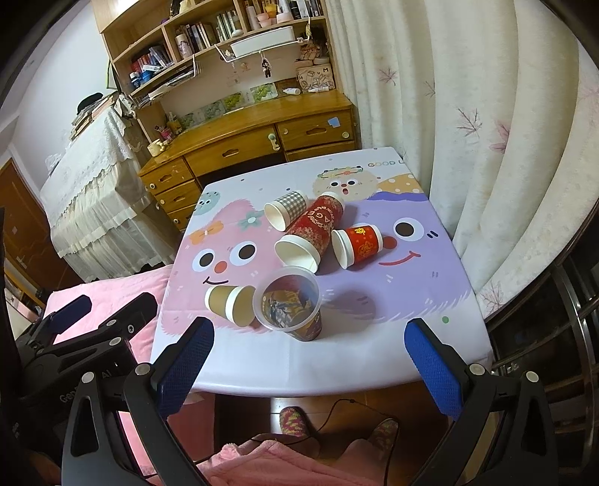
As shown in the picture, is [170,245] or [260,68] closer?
[260,68]

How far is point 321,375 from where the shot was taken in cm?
37.3

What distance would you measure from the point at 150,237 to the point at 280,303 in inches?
70.41

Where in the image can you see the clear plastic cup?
(290, 305)

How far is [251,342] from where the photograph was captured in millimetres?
435

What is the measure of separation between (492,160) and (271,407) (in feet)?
4.46

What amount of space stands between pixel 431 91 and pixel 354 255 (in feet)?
1.65

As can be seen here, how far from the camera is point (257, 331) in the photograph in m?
0.45

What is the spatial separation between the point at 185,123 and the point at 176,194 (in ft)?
2.77

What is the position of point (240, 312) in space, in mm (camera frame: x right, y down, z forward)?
(-126, 112, 424)

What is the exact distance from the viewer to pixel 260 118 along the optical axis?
1.29m

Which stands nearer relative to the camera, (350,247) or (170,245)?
(350,247)

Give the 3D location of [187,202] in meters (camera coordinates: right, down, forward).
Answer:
(-0.911, -0.403, 1.589)

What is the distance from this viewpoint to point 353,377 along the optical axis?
0.36 m

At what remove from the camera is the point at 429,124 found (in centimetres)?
51.6

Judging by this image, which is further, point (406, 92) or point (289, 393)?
point (406, 92)

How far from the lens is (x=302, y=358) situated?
39.9 centimetres

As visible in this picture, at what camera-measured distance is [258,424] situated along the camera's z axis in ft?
3.22
